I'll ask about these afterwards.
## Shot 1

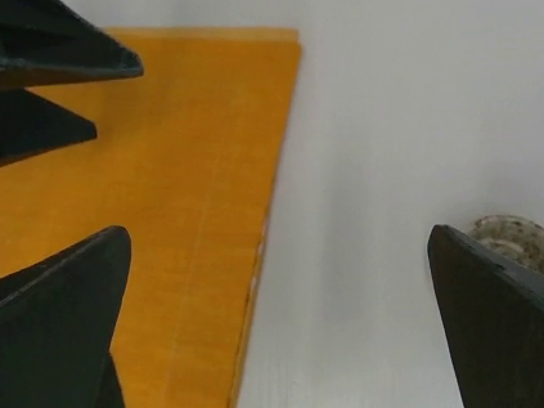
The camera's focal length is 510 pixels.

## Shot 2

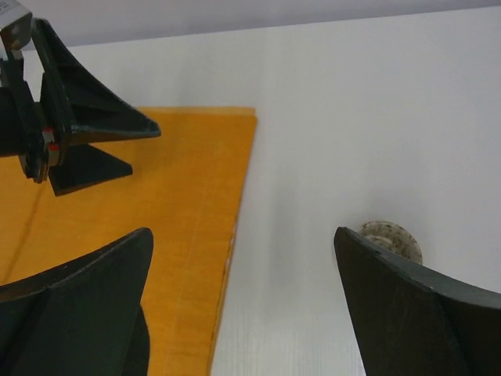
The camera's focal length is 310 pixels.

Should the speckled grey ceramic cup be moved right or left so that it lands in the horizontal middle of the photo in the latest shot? left
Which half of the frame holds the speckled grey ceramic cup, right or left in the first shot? right
